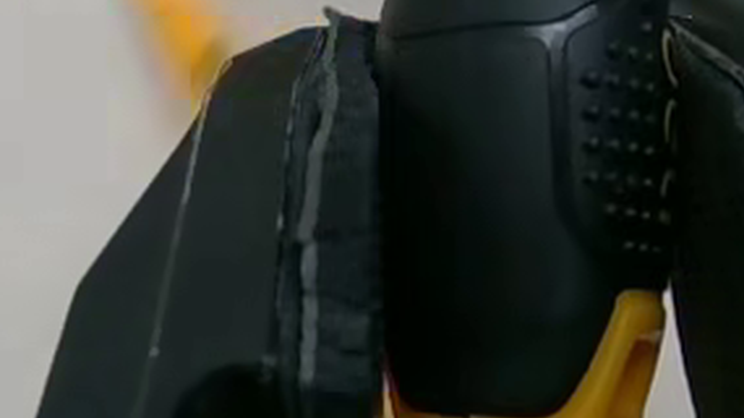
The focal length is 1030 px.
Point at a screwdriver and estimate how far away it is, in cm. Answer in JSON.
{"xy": [526, 95], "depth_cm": 7.9}
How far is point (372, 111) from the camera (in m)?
0.074
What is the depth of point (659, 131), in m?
0.082
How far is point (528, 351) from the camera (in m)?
0.076
